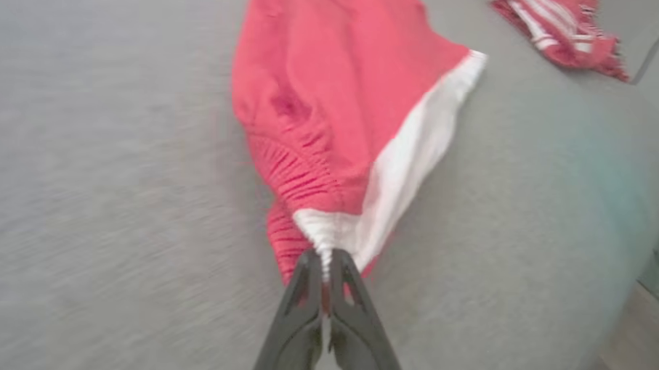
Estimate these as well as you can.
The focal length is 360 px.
Weighing pixel [322, 104] against pixel [41, 284] for camera distance, the nearer is pixel [41, 284].
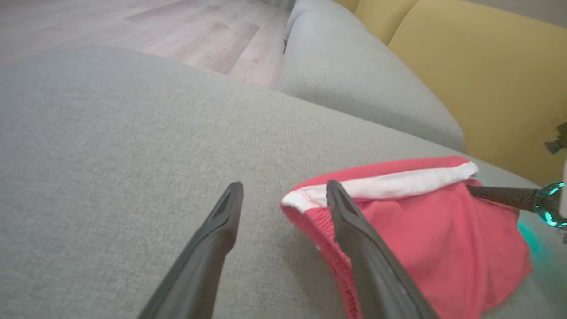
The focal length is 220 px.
Weighing pixel [265, 264] against pixel [97, 117] for camera distance, the nearer is pixel [265, 264].
